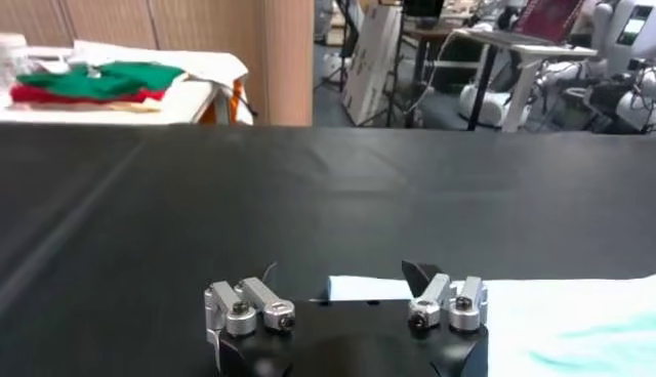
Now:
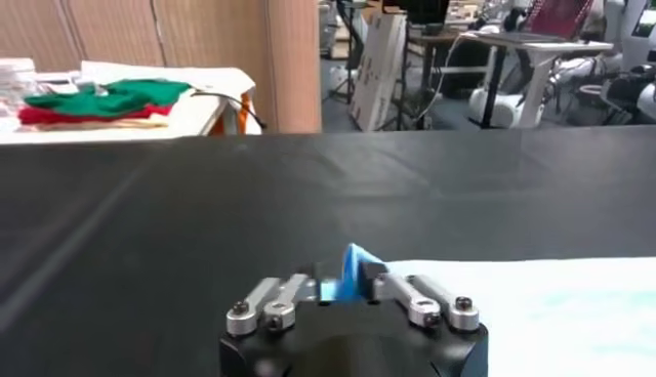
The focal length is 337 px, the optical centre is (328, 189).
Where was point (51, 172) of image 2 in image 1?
[47, 153]
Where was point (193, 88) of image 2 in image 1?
[186, 73]
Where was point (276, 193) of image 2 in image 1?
[264, 183]
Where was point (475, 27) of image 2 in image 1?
[469, 23]
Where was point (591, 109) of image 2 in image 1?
[576, 111]
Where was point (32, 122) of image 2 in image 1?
[24, 100]
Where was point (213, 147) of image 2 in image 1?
[204, 135]
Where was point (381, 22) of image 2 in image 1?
[377, 12]
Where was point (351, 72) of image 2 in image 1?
[344, 60]
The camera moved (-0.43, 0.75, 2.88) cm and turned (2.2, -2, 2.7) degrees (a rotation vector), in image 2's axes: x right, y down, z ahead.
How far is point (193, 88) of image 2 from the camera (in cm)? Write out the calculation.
Match in image 1: (186, 73)
Lens distortion: small
With the camera's turn undone = (186, 73) rotated by (-2.2, 2, -2.7) degrees = (196, 95)
Shift in y = 95 - 88 = 7 px, too small to triangulate
Estimated depth ≈ 74.4 cm
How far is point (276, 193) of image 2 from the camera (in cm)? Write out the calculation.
Match in image 1: (264, 183)
Lens distortion: small
With the camera's turn undone = (264, 183) rotated by (-2.2, 2, -2.7) degrees = (276, 199)
Shift in y = 199 - 193 = 6 px, too small to triangulate
Estimated depth ≈ 37.8 cm
